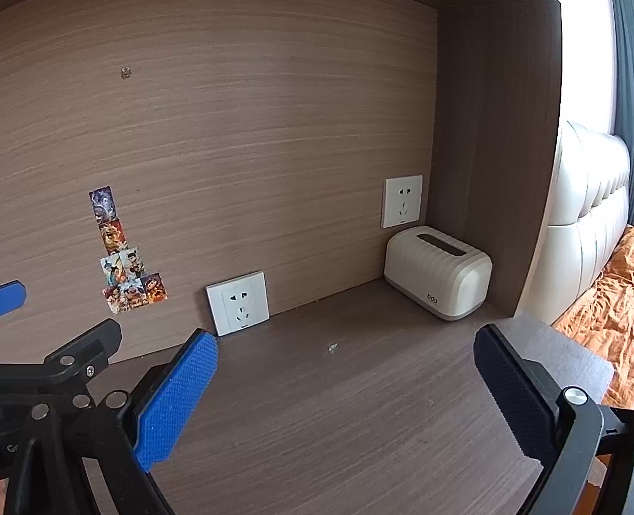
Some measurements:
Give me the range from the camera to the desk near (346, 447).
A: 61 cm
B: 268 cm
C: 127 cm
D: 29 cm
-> D: 29 cm
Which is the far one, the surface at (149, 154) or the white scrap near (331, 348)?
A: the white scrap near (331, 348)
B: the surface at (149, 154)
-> A: the white scrap near (331, 348)
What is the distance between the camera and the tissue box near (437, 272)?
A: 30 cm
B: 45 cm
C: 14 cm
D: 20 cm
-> B: 45 cm
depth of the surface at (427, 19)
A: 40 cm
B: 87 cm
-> A: 40 cm
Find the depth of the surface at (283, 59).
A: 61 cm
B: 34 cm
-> B: 34 cm
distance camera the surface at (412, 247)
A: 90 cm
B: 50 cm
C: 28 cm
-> B: 50 cm
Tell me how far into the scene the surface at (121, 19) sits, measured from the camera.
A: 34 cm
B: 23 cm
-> B: 23 cm
